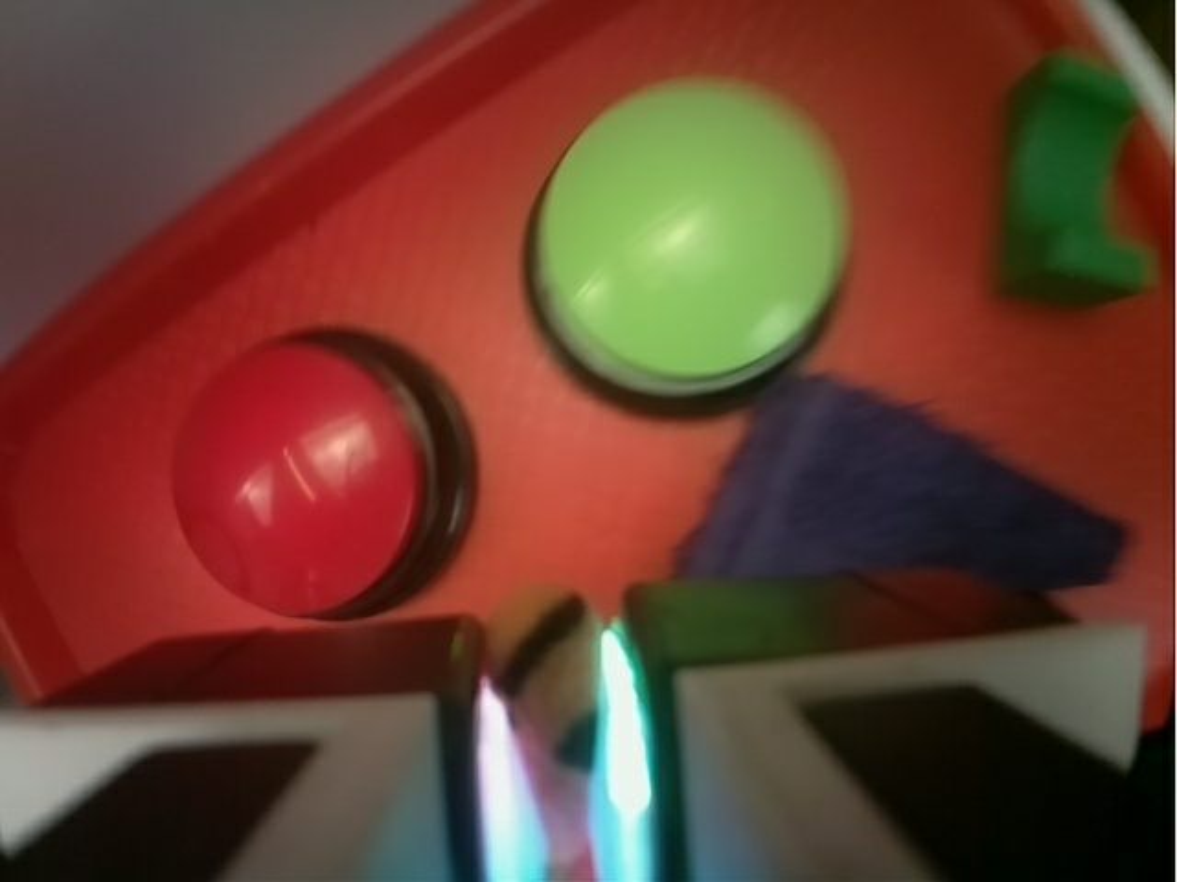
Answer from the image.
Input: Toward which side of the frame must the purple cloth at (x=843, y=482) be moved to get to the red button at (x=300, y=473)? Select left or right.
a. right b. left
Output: b.
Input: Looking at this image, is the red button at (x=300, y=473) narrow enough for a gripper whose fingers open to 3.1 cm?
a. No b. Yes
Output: a.
